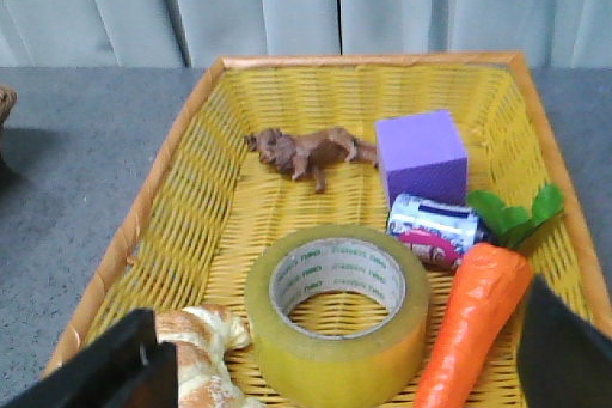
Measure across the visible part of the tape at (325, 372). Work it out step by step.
Physical size ~ 10.0 cm
Edge pixels: (249, 319), (426, 319)
Size in pixels = 426 - 249 = 177 px
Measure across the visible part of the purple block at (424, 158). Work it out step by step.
Physical size ~ 6.2 cm
Edge pixels: (379, 162), (466, 156)
Size in pixels = sqrt((466 - 379)**2 + (162 - 156)**2) = 87 px
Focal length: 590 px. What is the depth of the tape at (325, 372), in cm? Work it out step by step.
Distance from the camera = focal length * physical size / size in pixels = 590 * 10.0 / 177 = 33.3 cm
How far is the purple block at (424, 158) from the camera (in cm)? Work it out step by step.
Distance from the camera = focal length * physical size / size in pixels = 590 * 6.2 / 87 = 42.0 cm
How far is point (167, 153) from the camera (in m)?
0.455
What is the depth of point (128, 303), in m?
0.369
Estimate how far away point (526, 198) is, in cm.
41.9
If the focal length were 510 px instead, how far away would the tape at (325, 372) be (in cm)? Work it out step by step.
Distance from the camera = focal length * physical size / size in pixels = 510 * 10.0 / 177 = 28.8 cm
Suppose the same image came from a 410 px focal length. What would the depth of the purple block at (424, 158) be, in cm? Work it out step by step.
Distance from the camera = focal length * physical size / size in pixels = 410 * 6.2 / 87 = 29.2 cm
